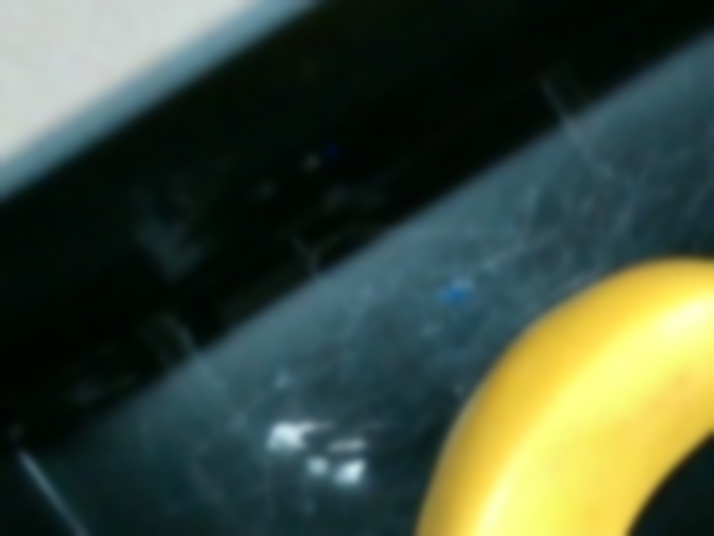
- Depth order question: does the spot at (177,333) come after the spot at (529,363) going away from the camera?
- Yes
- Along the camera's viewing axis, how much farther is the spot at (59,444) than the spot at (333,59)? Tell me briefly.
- 3.4 in.
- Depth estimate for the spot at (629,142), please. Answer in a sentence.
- I'd say 8.0 in.
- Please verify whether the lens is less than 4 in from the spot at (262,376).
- No
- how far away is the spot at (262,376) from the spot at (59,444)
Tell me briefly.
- approx 1.8 in
